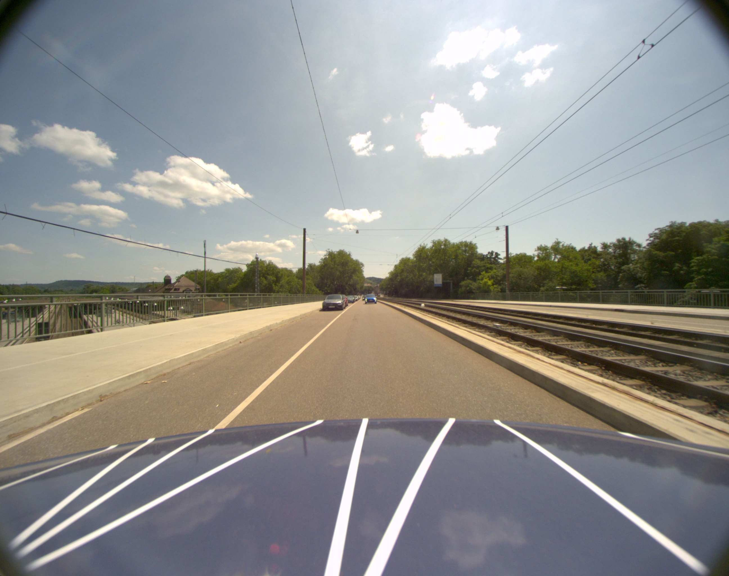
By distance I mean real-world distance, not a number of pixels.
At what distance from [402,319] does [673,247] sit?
2121 inches

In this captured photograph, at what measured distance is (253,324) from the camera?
1164 centimetres

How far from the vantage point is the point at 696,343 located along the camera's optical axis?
6.59m

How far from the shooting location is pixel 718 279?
97.6 feet

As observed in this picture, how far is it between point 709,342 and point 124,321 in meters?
17.6

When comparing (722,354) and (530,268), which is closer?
(722,354)

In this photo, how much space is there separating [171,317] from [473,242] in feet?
201

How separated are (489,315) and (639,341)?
281 inches

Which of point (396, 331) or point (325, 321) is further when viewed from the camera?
point (325, 321)

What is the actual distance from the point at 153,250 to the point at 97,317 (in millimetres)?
4002

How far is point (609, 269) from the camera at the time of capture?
172 ft

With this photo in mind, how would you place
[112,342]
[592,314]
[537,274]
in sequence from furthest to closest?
1. [537,274]
2. [592,314]
3. [112,342]

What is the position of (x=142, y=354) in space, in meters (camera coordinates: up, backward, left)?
(-1.54, -6.23, 5.44)

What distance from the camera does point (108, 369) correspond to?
5023mm

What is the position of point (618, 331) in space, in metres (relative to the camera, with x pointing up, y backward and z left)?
(-1.36, -8.66, -8.53)

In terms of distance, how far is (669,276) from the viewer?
38.7 metres

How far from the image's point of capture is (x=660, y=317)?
14.3 m

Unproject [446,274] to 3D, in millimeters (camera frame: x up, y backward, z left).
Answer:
(4232, -67824, -21249)

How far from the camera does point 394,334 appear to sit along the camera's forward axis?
9.94 metres

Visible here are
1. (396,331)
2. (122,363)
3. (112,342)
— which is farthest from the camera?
(396,331)

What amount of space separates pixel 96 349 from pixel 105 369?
2439 mm

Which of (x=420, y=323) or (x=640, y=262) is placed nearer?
(x=420, y=323)

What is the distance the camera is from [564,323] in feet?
35.5
